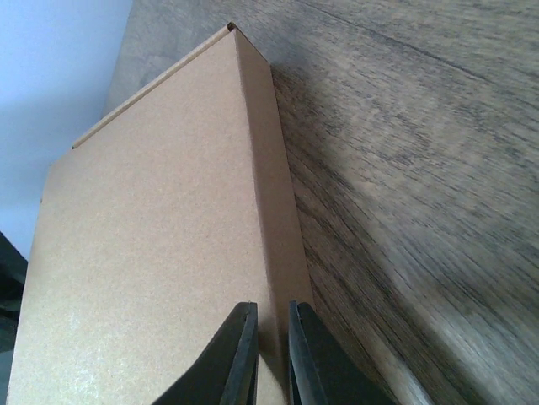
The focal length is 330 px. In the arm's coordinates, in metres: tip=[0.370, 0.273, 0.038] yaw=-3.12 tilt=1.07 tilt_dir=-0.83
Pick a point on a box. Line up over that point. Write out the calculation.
Box: at (167, 223)
Going straight down, the gripper lands at: (273, 321)
Error right in the image ≈ -0.050 m
Error up in the image ≈ 0.036 m
Image right, in the arm's axes = (cos(yaw), sin(yaw)) = (cos(-3.12), sin(-3.12)) = (-1.000, -0.022)
Image up, in the arm's axes = (-sin(yaw), cos(yaw)) = (0.022, -1.000)
Move = error right × image right + error up × image up = -0.050 × (-1.000, -0.022) + 0.036 × (0.022, -1.000) = (0.051, -0.035) m
Goal = tip + move = (0.370, 0.273) + (0.051, -0.035) = (0.421, 0.238) m
Distance to move = √(0.051² + (-0.035)²) = 0.062 m
Lined up already (within 0.02 m)? 0.062 ≥ 0.02, so no
